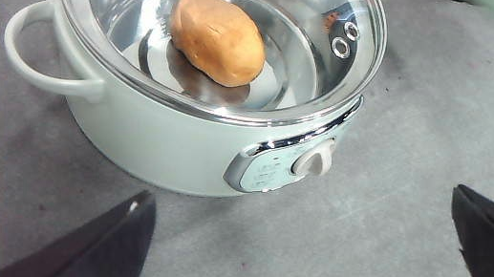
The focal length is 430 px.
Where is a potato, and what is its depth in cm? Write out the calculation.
Position in the image: (214, 32)
Edge pixels: (174, 6), (261, 68)
Span in the image = √((261 − 174)² + (68 − 6)²) = 107 px
Real span ≈ 8.9 cm
Depth = focal length × real span / span in the image = 430 × 8.9 / 107 = 35.8 cm
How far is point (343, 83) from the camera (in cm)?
31.5
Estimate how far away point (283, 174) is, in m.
0.324
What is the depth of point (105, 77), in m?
0.265
